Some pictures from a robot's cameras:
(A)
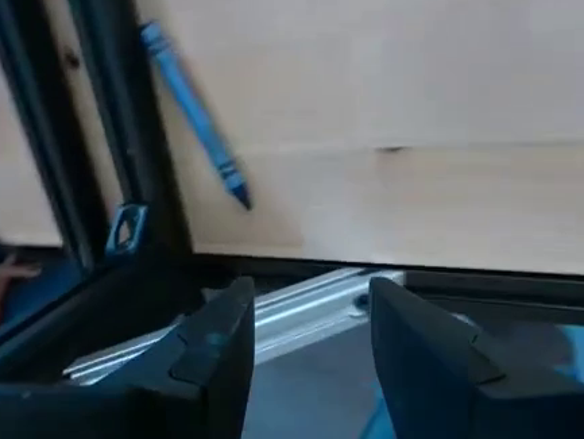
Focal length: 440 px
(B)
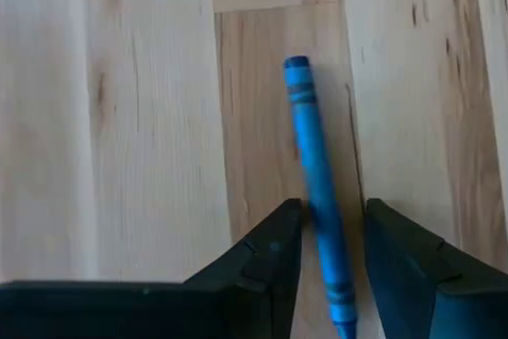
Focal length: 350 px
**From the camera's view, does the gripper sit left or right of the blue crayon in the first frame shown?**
right

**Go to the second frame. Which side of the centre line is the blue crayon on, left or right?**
right

